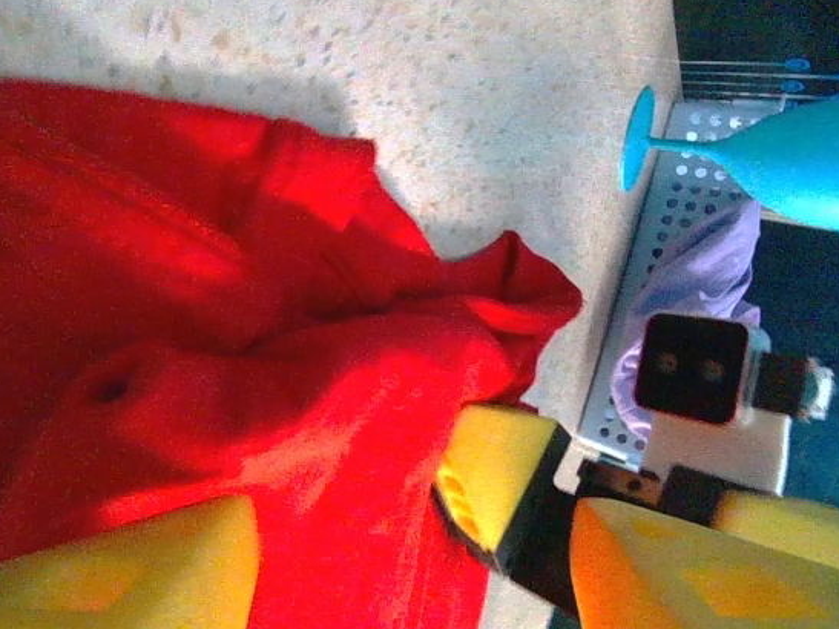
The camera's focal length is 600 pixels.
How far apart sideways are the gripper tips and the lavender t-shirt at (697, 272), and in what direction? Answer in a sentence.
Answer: The off-center distance of the lavender t-shirt at (697, 272) from the gripper centerline is 21.4 cm right.
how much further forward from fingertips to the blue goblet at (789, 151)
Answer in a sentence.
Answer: Ignoring sideways offset, the blue goblet at (789, 151) is ahead of the fingertips along the gripper's axis by 30.7 cm.
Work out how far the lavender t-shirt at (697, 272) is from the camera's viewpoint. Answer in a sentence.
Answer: The scene depth at the lavender t-shirt at (697, 272) is 45.0 cm.
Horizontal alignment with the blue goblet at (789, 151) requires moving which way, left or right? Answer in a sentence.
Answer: From the hand's current position, the blue goblet at (789, 151) is to the right.
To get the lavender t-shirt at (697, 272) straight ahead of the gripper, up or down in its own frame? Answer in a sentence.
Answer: In the end effector's frame, pointing straight at the lavender t-shirt at (697, 272) requires the gripper to move down.
